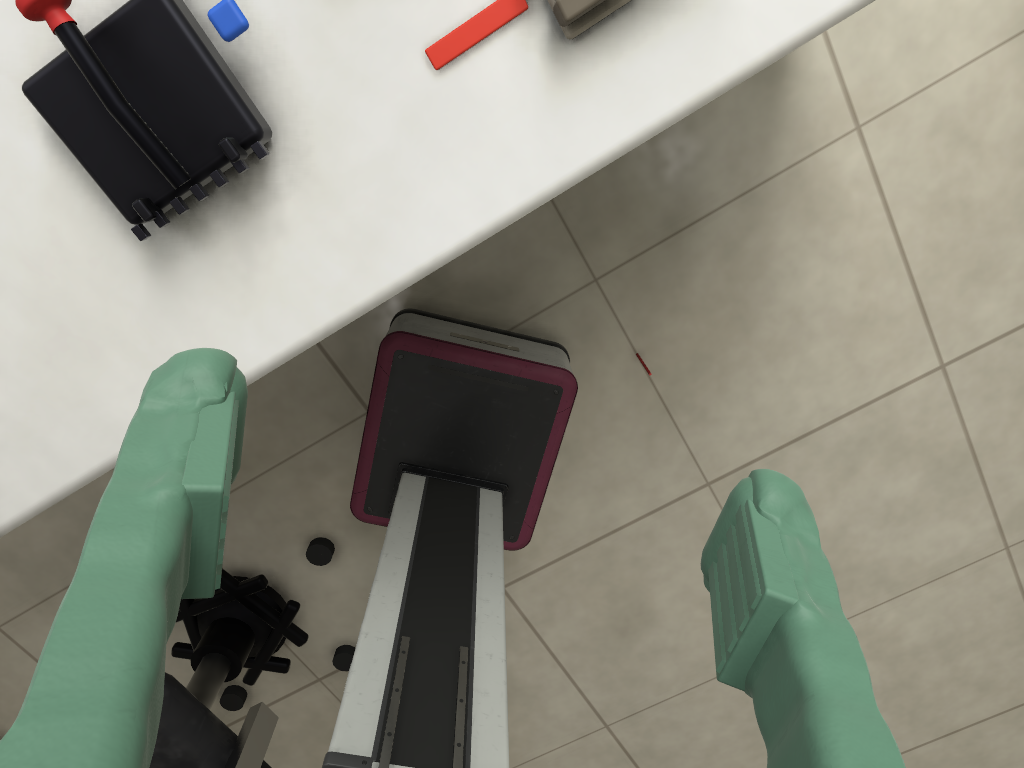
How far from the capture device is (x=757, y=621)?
4.10 inches

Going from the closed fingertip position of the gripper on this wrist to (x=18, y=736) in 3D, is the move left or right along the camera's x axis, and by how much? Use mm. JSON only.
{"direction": "left", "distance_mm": 39}

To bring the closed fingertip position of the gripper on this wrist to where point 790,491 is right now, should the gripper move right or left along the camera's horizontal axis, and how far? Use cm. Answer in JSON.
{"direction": "right", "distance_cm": 6.0}

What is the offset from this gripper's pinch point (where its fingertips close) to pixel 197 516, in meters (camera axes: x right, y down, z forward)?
(-0.041, 0.001, -0.044)

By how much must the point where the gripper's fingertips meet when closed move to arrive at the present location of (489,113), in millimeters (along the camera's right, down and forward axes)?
(-15, -250, 402)

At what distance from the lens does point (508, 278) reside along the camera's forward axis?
1.357 meters

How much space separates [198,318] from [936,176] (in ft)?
4.674

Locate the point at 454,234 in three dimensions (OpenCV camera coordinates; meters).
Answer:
(-0.053, -0.137, 0.573)

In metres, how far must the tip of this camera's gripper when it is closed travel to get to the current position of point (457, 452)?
1.114

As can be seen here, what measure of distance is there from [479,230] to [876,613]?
1.735 meters

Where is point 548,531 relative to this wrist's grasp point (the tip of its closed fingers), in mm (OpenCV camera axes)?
(97, 358, 1466)

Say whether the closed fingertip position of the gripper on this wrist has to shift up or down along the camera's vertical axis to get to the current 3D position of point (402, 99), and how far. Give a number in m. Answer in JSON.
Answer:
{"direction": "up", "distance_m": 0.259}

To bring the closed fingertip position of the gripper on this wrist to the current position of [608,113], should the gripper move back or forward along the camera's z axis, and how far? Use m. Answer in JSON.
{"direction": "forward", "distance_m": 0.405}

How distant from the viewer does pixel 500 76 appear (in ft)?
1.727

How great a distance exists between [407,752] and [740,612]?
0.709 meters

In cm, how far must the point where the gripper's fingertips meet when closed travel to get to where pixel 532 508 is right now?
118.2

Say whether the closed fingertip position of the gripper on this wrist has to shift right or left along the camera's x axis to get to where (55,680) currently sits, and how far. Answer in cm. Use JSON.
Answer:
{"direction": "left", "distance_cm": 4.0}

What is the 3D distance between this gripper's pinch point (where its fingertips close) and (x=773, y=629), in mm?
61

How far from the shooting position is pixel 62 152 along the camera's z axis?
1.766 ft

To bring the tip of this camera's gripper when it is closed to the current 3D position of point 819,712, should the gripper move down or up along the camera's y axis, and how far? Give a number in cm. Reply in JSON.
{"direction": "down", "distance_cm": 2.6}
